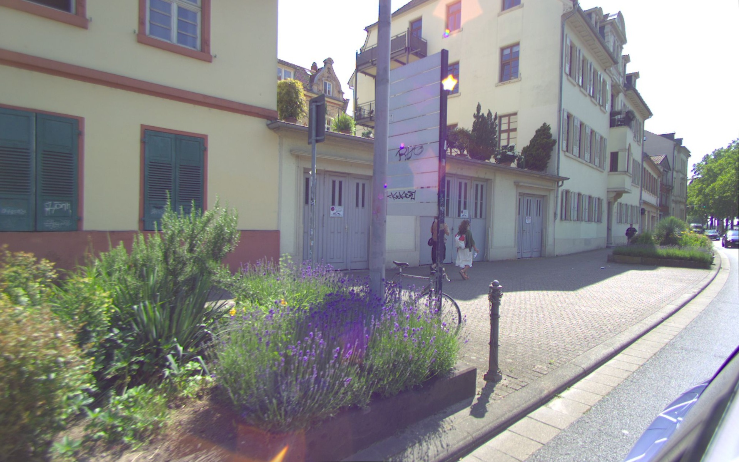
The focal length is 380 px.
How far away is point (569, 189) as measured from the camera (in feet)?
63.8

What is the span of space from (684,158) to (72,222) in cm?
7847

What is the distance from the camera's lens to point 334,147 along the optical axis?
34.9ft

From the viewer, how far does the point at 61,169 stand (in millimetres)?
6862

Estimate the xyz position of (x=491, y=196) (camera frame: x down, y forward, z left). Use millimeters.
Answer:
(-1142, 15060, -5004)

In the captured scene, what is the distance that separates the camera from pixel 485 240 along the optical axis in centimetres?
1518

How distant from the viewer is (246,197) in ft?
30.1

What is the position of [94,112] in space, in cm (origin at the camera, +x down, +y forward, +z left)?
(-206, 720, 508)

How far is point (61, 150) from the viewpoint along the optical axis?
682cm

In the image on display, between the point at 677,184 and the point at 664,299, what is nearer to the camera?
the point at 664,299

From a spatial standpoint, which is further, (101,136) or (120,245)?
(101,136)

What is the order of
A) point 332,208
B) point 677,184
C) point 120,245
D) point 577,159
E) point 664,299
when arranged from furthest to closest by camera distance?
point 677,184, point 577,159, point 332,208, point 664,299, point 120,245

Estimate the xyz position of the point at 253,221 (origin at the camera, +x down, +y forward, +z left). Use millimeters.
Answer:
(-127, 9288, 2698)

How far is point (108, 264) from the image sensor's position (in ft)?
11.8

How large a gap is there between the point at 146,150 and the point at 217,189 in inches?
62.6

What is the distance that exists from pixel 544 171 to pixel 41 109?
726 inches

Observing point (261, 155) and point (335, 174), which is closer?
point (261, 155)

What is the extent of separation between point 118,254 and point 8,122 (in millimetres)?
4493

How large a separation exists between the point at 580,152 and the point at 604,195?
5.82 meters

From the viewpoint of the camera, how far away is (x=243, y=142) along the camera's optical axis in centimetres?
907

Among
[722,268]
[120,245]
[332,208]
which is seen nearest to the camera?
[120,245]

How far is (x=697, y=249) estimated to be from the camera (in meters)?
15.0

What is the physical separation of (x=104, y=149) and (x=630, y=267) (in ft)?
54.5
